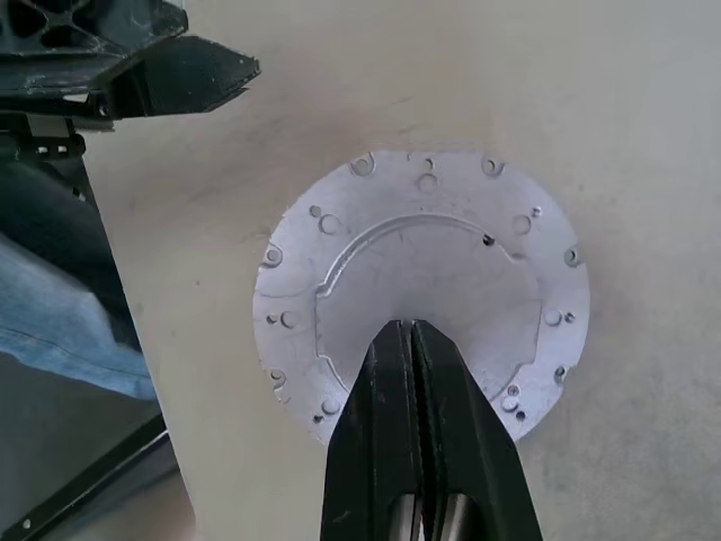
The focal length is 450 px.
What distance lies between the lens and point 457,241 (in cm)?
10.6

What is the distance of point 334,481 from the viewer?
0.062 m

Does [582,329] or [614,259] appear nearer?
[582,329]

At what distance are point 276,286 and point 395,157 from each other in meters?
0.043

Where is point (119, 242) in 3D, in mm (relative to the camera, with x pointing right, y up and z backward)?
(-117, 14, -222)

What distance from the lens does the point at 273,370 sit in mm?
108

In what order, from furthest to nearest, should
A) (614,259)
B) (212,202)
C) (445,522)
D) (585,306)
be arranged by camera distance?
(212,202) → (614,259) → (585,306) → (445,522)

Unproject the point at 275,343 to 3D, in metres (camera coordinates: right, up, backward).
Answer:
(-0.019, -0.018, -0.108)

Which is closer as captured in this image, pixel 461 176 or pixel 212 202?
pixel 461 176

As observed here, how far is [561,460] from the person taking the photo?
0.453 ft

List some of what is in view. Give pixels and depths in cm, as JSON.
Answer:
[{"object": "lid", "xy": [424, 265], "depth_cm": 10.6}]

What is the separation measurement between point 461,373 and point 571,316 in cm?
4.3

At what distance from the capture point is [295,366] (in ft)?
0.352

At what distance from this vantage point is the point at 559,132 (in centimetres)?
18.8

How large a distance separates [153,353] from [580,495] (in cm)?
17.0

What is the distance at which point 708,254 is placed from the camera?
0.491 feet

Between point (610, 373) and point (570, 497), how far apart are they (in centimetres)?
4.1

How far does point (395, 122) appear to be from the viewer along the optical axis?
0.708 ft
